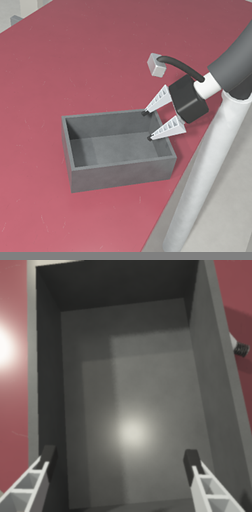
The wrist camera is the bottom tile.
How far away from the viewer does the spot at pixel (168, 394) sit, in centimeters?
26.0 cm
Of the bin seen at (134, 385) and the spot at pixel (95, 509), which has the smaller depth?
the spot at pixel (95, 509)
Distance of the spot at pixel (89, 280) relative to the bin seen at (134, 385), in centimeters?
11.5 cm
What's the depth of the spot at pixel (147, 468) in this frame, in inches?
9.6 in
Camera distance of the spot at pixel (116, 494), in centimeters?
23.9 cm
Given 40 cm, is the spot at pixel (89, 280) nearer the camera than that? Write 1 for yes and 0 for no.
1
